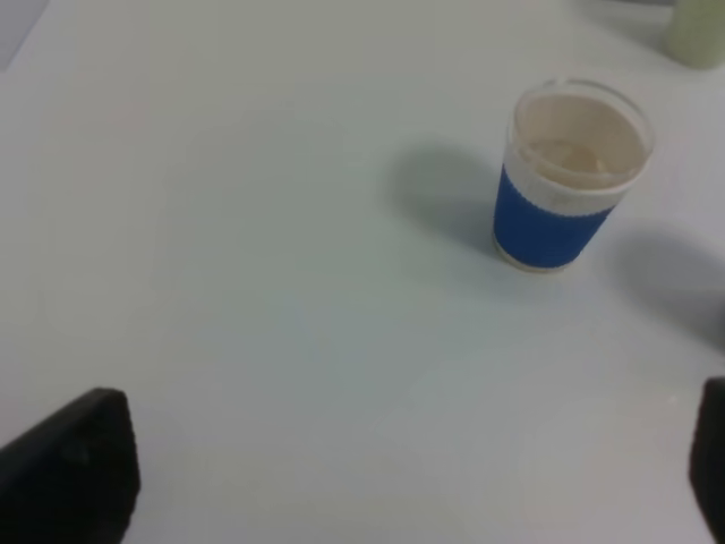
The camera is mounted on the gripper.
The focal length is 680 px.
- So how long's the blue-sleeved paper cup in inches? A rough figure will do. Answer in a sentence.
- The longest side of the blue-sleeved paper cup is approximately 4 inches.
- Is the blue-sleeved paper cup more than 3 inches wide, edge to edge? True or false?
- False.
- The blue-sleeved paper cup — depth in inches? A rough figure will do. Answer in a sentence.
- The distance between the lens and the blue-sleeved paper cup is 14 inches.
